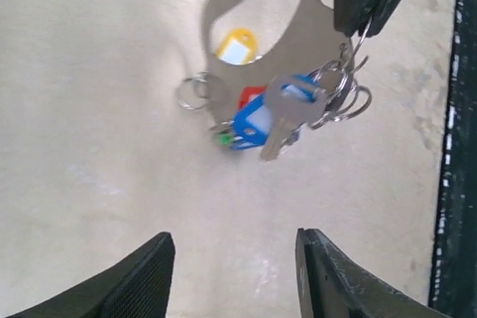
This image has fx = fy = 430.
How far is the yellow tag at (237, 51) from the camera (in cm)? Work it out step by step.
True size ≈ 2.8 cm
Endpoints: (231, 63), (248, 30)
Size in the image = √((248 − 231)² + (63 − 30)²) = 37 px
Distance from the camera = focal length × true size ÷ size in the image = 430 × 2.8 ÷ 37 = 32.5 cm
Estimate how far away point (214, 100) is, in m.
0.296
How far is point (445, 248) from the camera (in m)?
0.357
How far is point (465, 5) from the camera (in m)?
0.377
